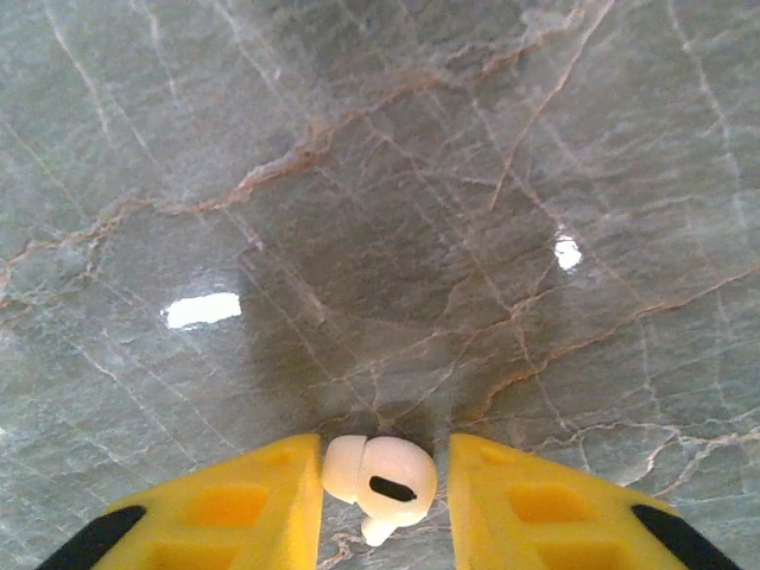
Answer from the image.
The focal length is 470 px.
In 3D, how far are the fingertips from the earbud?
Around 0.7 cm.

